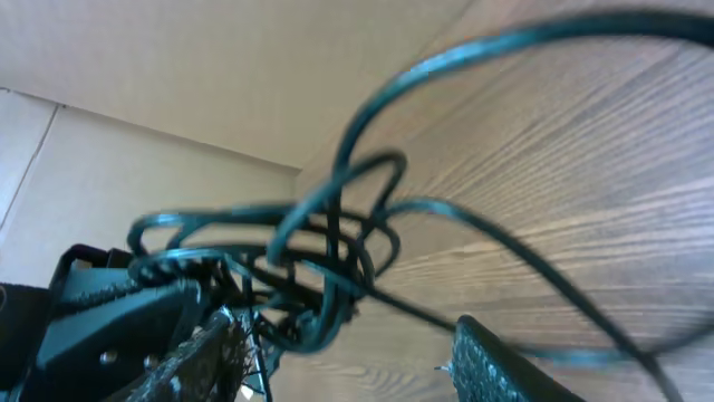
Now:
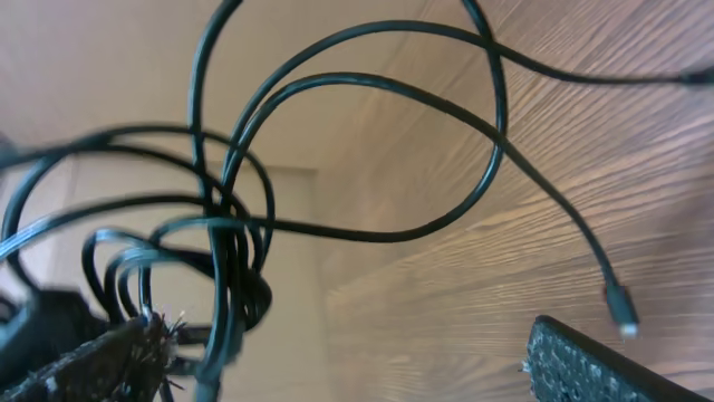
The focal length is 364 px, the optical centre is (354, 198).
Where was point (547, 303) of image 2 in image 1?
[507, 335]
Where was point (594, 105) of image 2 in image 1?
[581, 158]
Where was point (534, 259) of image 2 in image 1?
[503, 292]
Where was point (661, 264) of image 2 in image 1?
[619, 313]
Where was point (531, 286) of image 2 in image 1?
[496, 317]
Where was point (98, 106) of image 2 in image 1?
[93, 64]
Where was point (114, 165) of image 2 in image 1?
[95, 127]
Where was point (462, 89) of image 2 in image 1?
[461, 120]
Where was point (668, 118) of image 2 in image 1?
[646, 182]
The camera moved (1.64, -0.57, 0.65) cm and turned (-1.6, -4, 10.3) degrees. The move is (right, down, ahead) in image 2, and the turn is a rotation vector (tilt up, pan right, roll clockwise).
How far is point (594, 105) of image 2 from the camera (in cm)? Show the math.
In image 1: (581, 158)
Lens distortion: small
With the camera's turn undone = (581, 158) rotated by (1.6, 4, -10.3) degrees = (607, 101)
Disparity in x = 607 - 594 = 13 px
Pixels from centre = 607 - 354 = 253 px
Depth = (focal length * move right - pixels from centre * move ahead) / disparity = (364 * 1.64 - 253 * 0.65) / 13 = (596.96 - 164.45) / 13 = 432.51 / 13 = 33.3 cm
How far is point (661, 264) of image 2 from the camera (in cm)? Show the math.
In image 1: (619, 313)
Lens distortion: small
With the camera's turn undone = (619, 313) rotated by (1.6, 4, -10.3) degrees = (675, 254)
Disparity in x = 675 - 661 = 14 px
Pixels from centre = 675 - 354 = 321 px
Depth = (focal length * move right - pixels from centre * move ahead) / disparity = (364 * 1.64 - 321 * 0.65) / 14 = (596.96 - 208.65) / 14 = 388.31 / 14 = 27.7 cm
